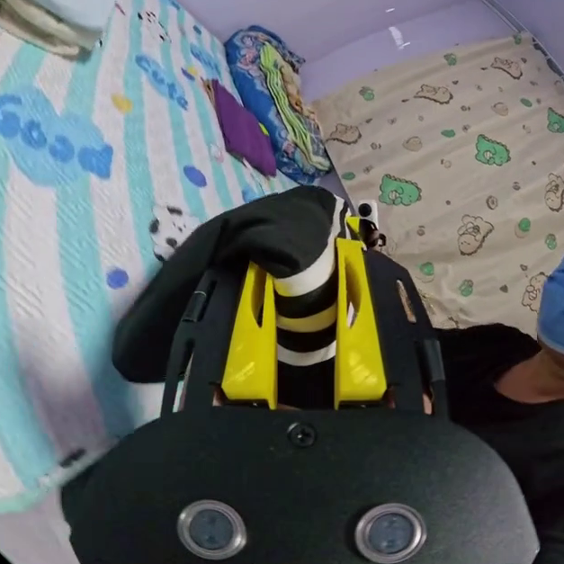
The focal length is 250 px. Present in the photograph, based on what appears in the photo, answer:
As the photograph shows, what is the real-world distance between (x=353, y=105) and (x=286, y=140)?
1064 mm

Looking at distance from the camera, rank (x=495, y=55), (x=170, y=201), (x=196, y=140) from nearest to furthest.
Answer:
1. (x=170, y=201)
2. (x=196, y=140)
3. (x=495, y=55)

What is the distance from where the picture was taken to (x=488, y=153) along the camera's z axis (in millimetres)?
1554

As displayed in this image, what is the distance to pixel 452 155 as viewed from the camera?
1.689m

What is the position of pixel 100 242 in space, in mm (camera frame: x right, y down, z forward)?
(-366, -64, 433)

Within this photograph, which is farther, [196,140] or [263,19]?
[263,19]

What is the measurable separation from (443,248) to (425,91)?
5.032ft

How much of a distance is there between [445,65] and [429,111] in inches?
26.51

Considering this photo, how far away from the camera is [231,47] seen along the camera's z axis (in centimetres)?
151.4

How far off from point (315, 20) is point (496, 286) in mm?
3114

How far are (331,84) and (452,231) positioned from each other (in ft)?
6.295

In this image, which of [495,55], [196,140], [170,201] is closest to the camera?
[170,201]

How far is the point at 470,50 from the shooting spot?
1.387 meters

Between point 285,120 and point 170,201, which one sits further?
point 285,120

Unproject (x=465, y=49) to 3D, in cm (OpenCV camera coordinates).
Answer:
(188.6, -234.7, 140.6)

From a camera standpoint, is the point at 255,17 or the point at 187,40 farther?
the point at 255,17

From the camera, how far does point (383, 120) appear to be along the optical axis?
1874 mm

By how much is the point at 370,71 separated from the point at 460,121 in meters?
1.068

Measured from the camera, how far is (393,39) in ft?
5.704

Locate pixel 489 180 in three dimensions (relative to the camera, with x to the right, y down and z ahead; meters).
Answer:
(1.814, -0.824, 1.601)

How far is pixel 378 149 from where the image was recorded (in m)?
1.923

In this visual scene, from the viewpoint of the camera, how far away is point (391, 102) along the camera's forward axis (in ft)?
5.974

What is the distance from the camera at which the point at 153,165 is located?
2.103ft
